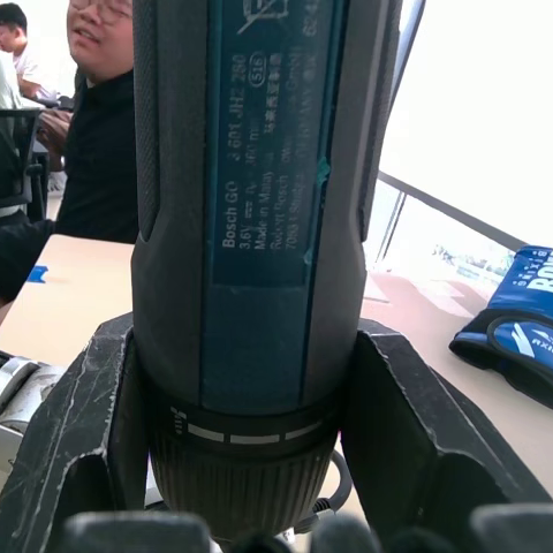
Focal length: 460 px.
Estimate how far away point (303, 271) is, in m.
0.062
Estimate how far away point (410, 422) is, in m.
0.061
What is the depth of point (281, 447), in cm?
7.2
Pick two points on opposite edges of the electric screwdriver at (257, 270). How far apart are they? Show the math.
Actual size ≈ 3.5 cm
Edge pixels: (132, 269), (364, 271)
Apparent size = sqrt((364 - 132)^2 + (271 - 269)^2) = 232 px
